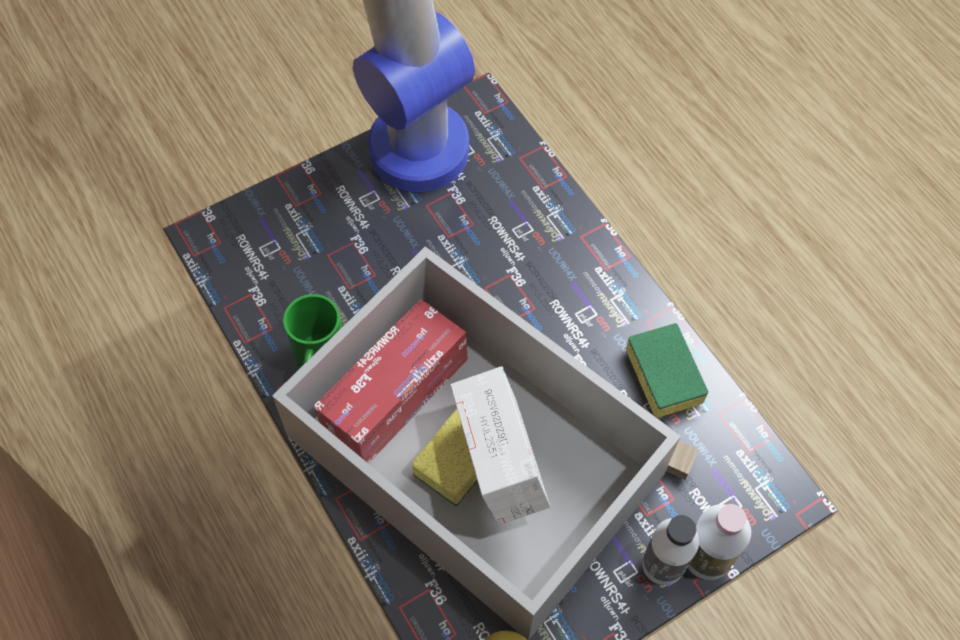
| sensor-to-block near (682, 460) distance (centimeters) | 136 |
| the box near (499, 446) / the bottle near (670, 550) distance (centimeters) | 21 |
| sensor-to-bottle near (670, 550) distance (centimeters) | 122 |
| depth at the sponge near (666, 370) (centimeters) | 140 |
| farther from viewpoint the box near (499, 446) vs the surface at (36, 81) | surface at (36, 81) |
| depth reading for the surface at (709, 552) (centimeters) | 124 |
